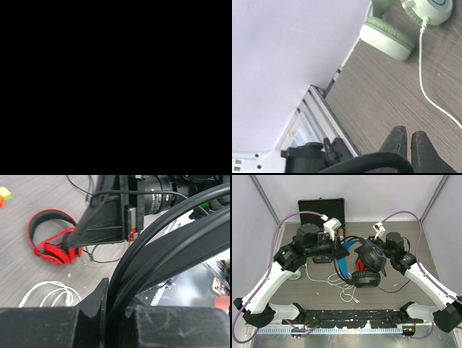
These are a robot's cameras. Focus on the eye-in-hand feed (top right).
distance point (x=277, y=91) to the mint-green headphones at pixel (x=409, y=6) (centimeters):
46
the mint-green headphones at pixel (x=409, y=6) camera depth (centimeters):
50
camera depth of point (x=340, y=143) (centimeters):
68
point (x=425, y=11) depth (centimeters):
50
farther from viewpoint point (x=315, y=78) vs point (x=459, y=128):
point (x=315, y=78)
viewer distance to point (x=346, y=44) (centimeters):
85
